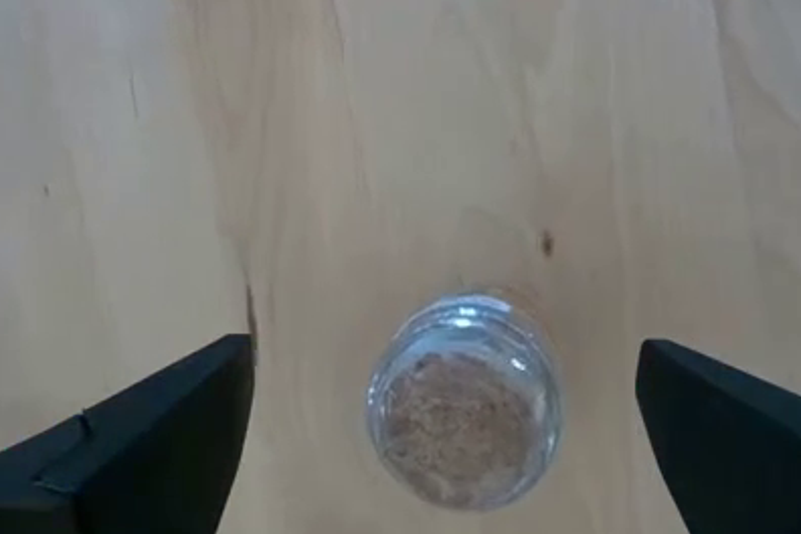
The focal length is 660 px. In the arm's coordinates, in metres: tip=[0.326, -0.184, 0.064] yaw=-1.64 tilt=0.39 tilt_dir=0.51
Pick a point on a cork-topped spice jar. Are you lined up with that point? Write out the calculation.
Cork-topped spice jar: at (464, 393)
Where the gripper would land: (452, 352)
Error right in the image ≈ 0.002 m
Error up in the image ≈ -0.008 m
Image right, in the arm's axes = (cos(yaw), sin(yaw)) = (cos(-1.64), sin(-1.64)) = (-0.069, -0.998)
Image up, in the arm's axes = (-sin(yaw), cos(yaw)) = (0.998, -0.069)
Move = error right × image right + error up × image up = 0.002 × (-0.069, -0.998) + (-0.008) × (0.998, -0.069) = (-0.008, -0.001) m
Goal = tip + move = (0.326, -0.184) + (-0.008, -0.001) = (0.318, -0.185) m
Distance to move = √((-0.008)² + (-0.001)²) = 0.008 m
Lined up (within 0.02 m)? 0.008 < 0.02, so yes
